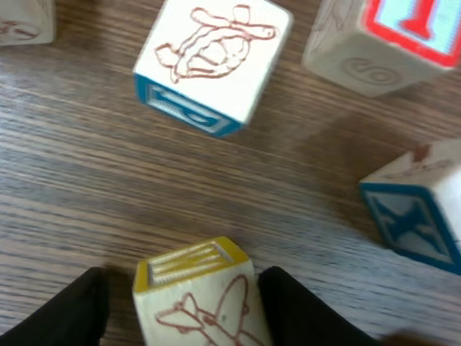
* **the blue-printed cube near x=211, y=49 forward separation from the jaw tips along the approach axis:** 0.8 cm
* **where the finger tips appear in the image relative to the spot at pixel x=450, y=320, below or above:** above
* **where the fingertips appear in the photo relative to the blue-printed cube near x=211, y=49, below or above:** below
